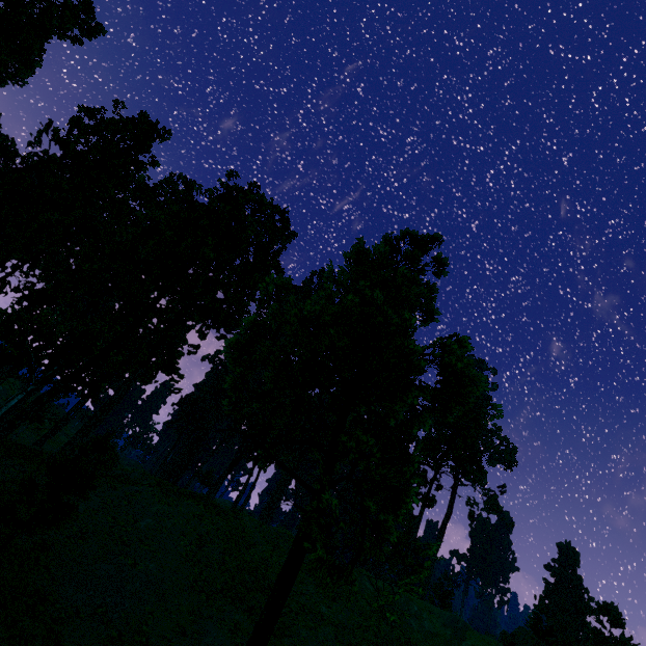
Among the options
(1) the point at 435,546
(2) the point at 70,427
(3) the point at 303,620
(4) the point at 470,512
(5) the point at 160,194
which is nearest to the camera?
(1) the point at 435,546

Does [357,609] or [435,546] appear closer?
[435,546]

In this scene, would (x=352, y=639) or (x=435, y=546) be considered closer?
(x=435, y=546)

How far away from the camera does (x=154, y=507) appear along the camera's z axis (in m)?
22.9

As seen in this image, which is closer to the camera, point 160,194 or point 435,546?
point 435,546

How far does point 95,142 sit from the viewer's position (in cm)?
2619

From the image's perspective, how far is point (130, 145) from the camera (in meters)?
30.7

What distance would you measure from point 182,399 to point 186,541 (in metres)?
49.1

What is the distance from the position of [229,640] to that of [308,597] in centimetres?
1053

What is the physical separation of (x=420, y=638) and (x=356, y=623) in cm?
684

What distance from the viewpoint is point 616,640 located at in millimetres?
33338

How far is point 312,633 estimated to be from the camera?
2190cm

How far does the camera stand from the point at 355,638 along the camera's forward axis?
24277 millimetres

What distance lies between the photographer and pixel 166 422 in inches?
2408

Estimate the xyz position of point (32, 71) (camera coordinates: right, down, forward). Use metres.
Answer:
(-25.89, -22.44, 29.66)

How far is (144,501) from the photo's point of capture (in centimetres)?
2301

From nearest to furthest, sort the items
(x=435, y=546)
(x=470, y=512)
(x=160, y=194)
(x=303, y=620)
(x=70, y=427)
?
(x=435, y=546), (x=303, y=620), (x=160, y=194), (x=470, y=512), (x=70, y=427)

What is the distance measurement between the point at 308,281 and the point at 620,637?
58037 millimetres

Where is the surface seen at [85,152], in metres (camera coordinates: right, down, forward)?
(-19.87, -14.28, 27.82)

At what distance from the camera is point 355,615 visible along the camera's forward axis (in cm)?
2667

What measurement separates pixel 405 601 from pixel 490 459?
1993 inches

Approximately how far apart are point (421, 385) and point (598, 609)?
1863 inches

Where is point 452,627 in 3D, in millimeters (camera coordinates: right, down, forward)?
(11816, 27868, 30158)
